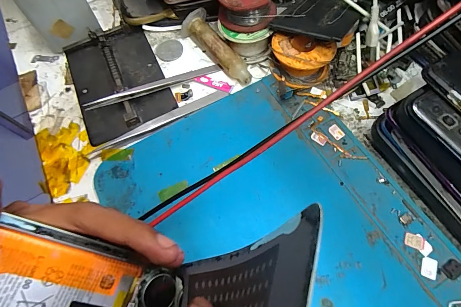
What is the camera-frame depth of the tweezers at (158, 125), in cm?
25.6
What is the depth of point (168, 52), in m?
0.30
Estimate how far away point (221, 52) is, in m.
0.27
